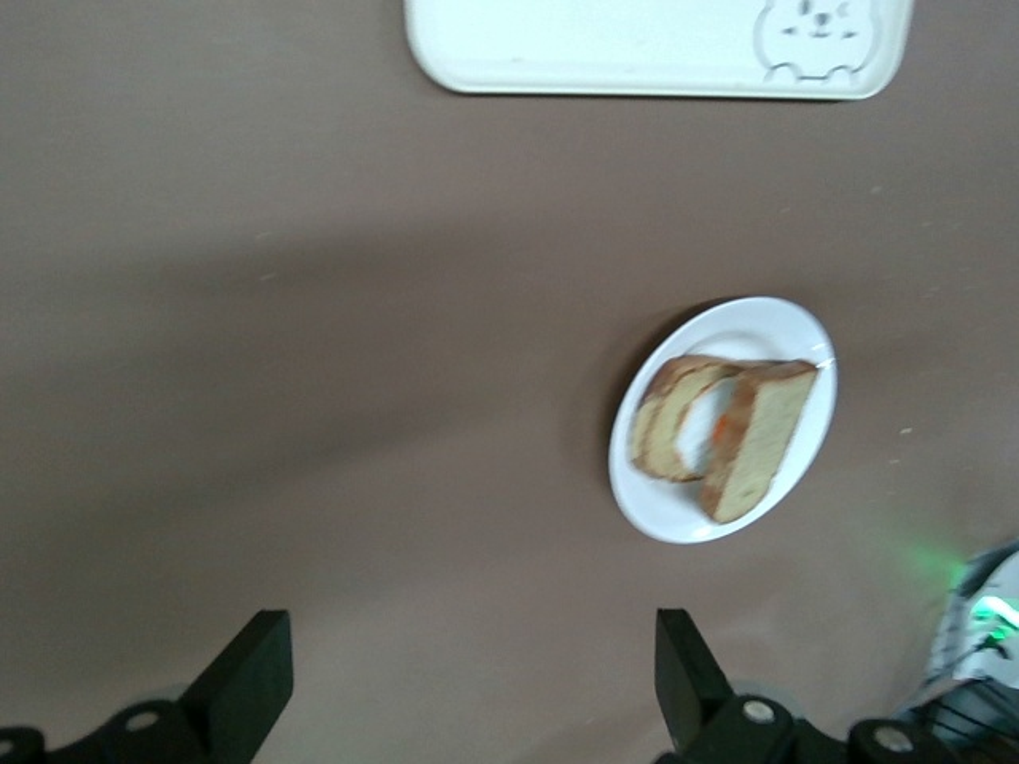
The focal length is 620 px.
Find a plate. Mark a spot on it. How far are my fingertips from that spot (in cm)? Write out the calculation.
Where the fingertips would meet: at (476, 621), depth ≈ 16.4 cm
Plate: at (788, 327), depth ≈ 50.8 cm
Forward = object depth − fingertip depth = 50.8 − 16.4 = 34.4 cm
Right of the fingertips ≈ 23.7 cm
Down from the fingertips ≈ -11.3 cm
Total distance = √(forward² + right² + down²) = √(34.4² + 23.7² + (-11.3)²) = 43.3 cm
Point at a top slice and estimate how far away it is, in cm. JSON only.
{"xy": [760, 438], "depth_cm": 48.1}
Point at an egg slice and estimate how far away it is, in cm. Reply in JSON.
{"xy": [669, 416], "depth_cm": 48.2}
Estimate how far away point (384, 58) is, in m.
0.355
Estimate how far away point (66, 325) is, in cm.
34.4
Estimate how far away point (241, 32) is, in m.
0.326
